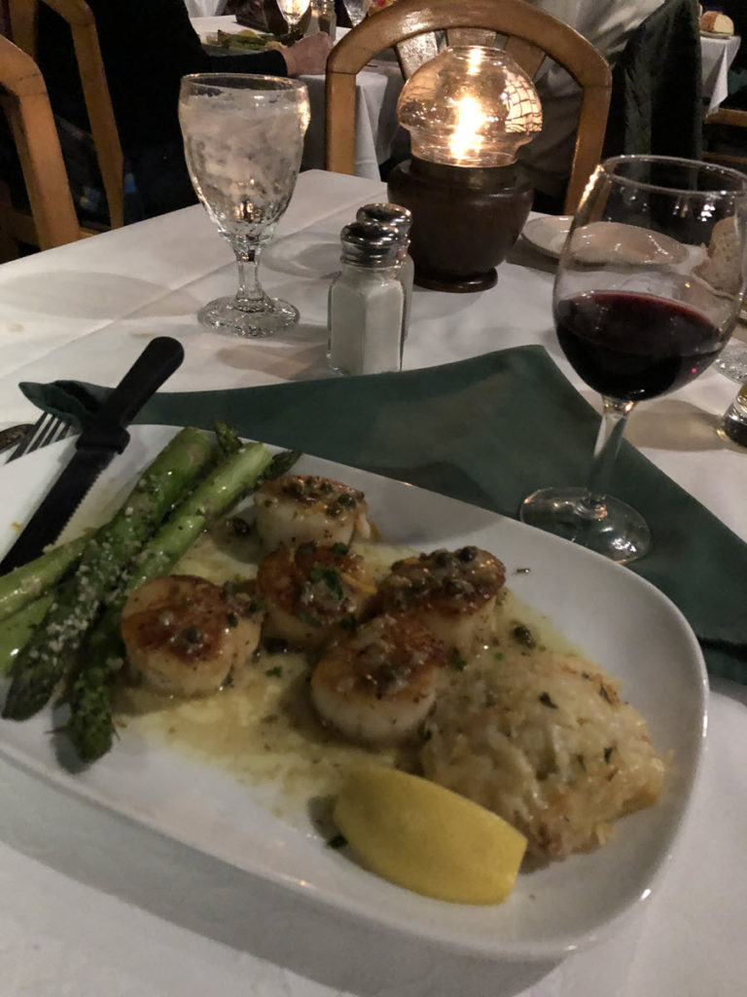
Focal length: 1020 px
Quick one: the table candle lamp or the lemon wedge, which is farther out from the camera? Use a full sentence. Between the lemon wedge and the table candle lamp, the object deeper in the scene is the table candle lamp.
How much distance separates the camera from the glass lamp globe? No need to be exact. Use a full sentence. The z-distance from the camera to the glass lamp globe is 69 centimeters.
What distance separates the salt shaker at (367, 301) from the camera? No need to be exact. Use a full sentence. In this image, the depth of the salt shaker at (367, 301) is roughly 59 centimeters.
does the camera sit more than 70 centimeters from the spot at (212, 768)
Answer yes or no. no
The spot at (678, 320): more than 100 centimeters from the lens or not? Answer yes or no. no
Estimate how far from the lens the spot at (484, 337) is. No need to be exact. Use a full sentence. In camera coordinates, the spot at (484, 337) has a depth of 67 centimeters.
